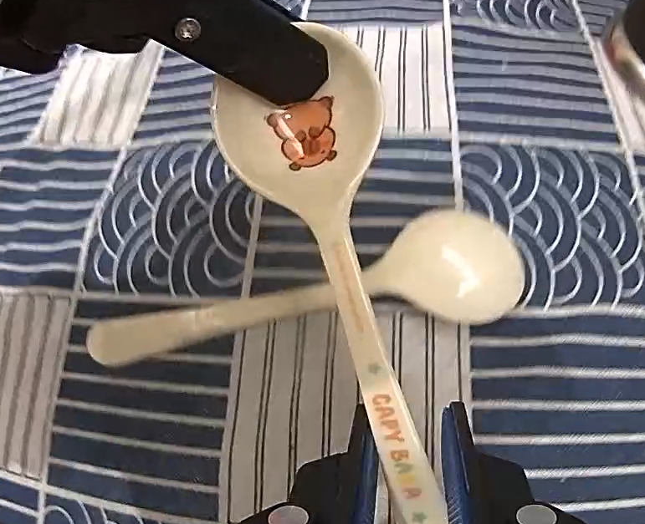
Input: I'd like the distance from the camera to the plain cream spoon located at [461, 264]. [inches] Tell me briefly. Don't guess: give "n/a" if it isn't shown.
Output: In camera coordinates, the plain cream spoon located at [461, 264] has a depth of 6.4 in.
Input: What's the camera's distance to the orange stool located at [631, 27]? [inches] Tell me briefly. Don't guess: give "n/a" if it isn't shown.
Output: n/a
